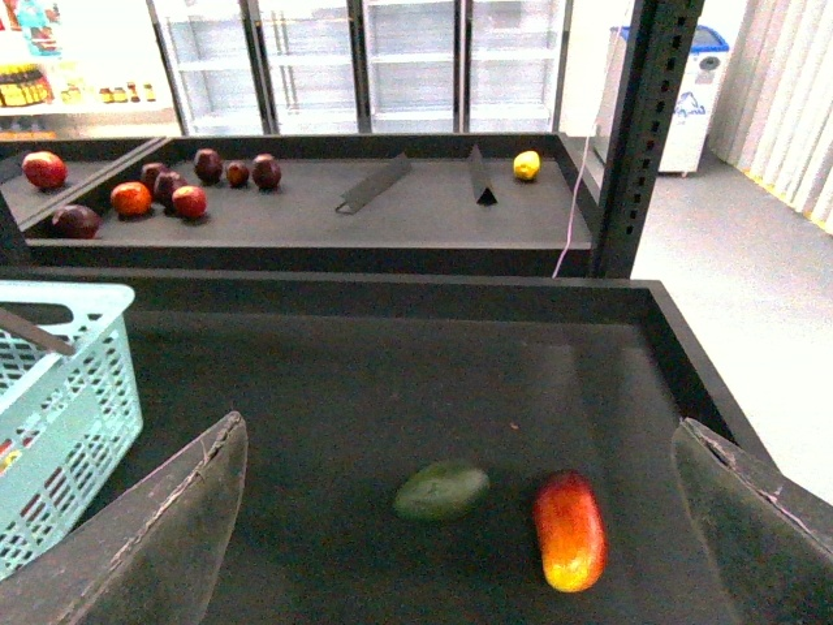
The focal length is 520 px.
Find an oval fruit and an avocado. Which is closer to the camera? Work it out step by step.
Oval fruit: at (572, 529), depth ≈ 45.8 cm
Avocado: at (441, 490), depth ≈ 50.7 cm
Compare the depths: 45.8 < 50.7
Answer: oval fruit
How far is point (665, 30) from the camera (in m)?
0.607
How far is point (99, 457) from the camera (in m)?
0.552
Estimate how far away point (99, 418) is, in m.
0.543
